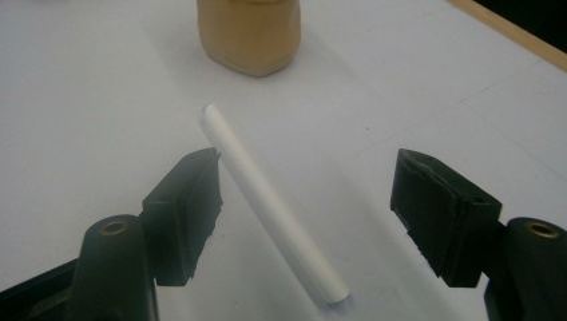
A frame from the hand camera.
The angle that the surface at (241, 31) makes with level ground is 85 degrees.
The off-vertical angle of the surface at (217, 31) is 4 degrees.
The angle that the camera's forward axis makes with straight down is 37 degrees.
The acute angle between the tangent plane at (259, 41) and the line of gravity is 8 degrees.
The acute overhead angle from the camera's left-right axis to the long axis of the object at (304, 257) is 57 degrees.
